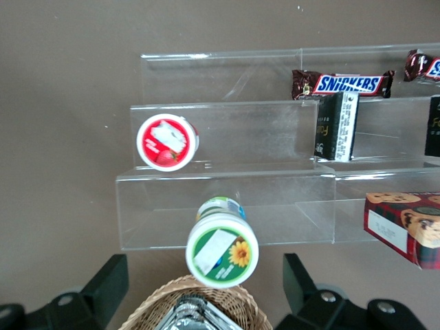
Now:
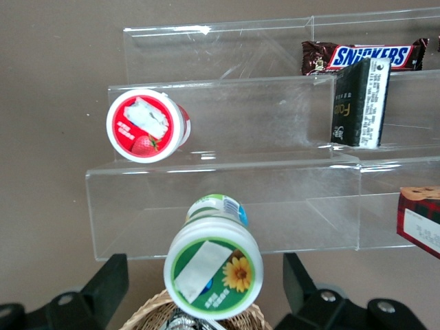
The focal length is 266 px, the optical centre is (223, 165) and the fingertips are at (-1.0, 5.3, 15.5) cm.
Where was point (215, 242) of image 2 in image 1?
[224, 230]
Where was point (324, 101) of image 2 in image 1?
[309, 121]
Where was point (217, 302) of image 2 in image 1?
[225, 274]
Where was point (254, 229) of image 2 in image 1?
[250, 225]
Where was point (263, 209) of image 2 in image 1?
[258, 209]
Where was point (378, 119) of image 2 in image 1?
[349, 139]
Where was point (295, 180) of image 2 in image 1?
[283, 186]
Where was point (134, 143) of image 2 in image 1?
[158, 155]
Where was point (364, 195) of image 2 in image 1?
[339, 200]
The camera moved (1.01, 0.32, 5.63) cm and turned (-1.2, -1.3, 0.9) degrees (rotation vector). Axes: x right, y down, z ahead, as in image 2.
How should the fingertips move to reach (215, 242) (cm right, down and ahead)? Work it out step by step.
Match in image 1: (224, 230)
Lens distortion: small
Corrected for the turn = (224, 230) rotated by (1.2, 1.3, -0.9) degrees = (231, 224)
Parallax in y = 224 - 242 = -18 px
Pixels from centre = 224 - 165 = 59 px
Depth = (focal length × move down - pixels from centre × move ahead) / parallax = (266 × 0.32 - 59 × 5.63) / (-18) = (85.12 - 332.17) / (-18) = -247.05 / (-18) = 13.7 cm
Right of the camera = (x - centre x) × depth / focal length = (215 - 223) × 13.7 / 266 = -0.4 cm
Down from the camera = (y - centre y) × depth / focal length = (242 - 165) × 13.7 / 266 = 4.0 cm
From the fingertips = (right, down, depth) - fingertips = (-0.4, 4.0, 13.7) - (-1.0, 5.3, 15.5) = (0.6, -1.3, -1.8) cm
Between the fingers? maybe
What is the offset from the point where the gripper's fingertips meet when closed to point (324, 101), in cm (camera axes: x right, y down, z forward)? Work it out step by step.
Match in image 1: (309, 121)
Lens distortion: small, but the shift is too small to rely on once the turn is undone
Depth ≈ 27.7 cm
Right of the camera ≈ 10.7 cm
Down from the camera ≈ -6.7 cm
From the fingertips = (right, down, depth) - fingertips = (10.7, -6.7, 27.7) - (-1.0, 5.3, 15.5) = (11.7, -12.0, 12.2) cm
Between the fingers? no
